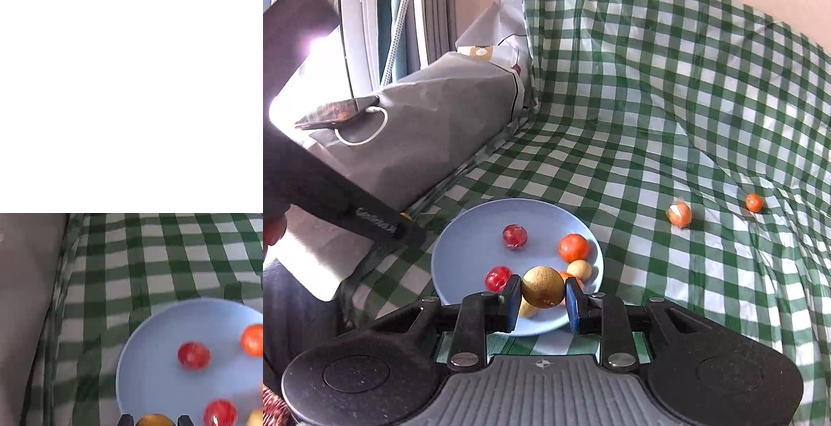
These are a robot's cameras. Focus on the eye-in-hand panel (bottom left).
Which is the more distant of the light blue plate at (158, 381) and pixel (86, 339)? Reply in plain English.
For the light blue plate at (158, 381) versus pixel (86, 339), the deeper object is pixel (86, 339).
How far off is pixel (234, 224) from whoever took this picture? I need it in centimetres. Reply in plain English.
The distance between the lens and pixel (234, 224) is 42.9 centimetres.
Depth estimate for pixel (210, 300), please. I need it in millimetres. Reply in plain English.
Relative to the camera, pixel (210, 300) sits at a depth of 311 millimetres.
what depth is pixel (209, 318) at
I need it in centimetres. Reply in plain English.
The distance from the camera to pixel (209, 318) is 30.8 centimetres.
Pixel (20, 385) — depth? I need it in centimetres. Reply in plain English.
The range from the camera to pixel (20, 385) is 24.1 centimetres.
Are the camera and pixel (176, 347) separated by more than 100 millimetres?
Yes
